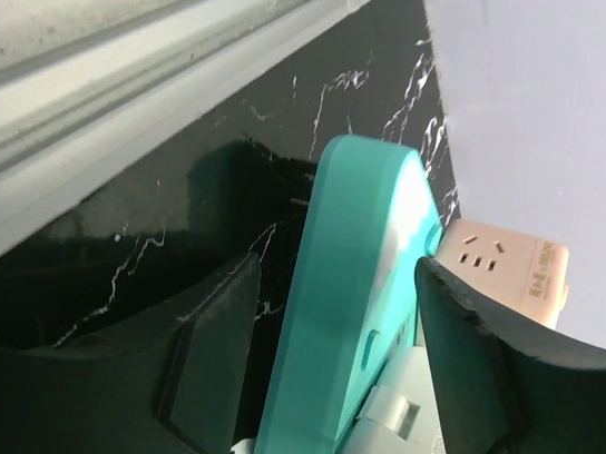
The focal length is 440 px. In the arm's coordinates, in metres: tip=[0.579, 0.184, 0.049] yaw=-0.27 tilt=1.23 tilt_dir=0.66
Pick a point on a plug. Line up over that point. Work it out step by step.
Plug: pixel (516, 268)
Where the gripper would land: (338, 265)
Error right in the picture ≈ 0.075 m
Error up in the picture ≈ -0.006 m
Picture right, in the arm's axes = (cos(yaw), sin(yaw)) = (cos(-0.27), sin(-0.27)) = (0.964, -0.267)
Picture up, in the arm's axes = (-sin(yaw), cos(yaw)) = (0.267, 0.964)
Move = error right * picture right + error up * picture up = 0.075 * (0.964, -0.267) + (-0.006) * (0.267, 0.964) = (0.071, -0.026) m
Goal = tip + move = (0.579, 0.184) + (0.071, -0.026) = (0.650, 0.158) m
Length of the move = sqrt(0.071^2 + (-0.026)^2) = 0.076 m
Lined up already (within 0.02 m)? 0.076 >= 0.02, so no
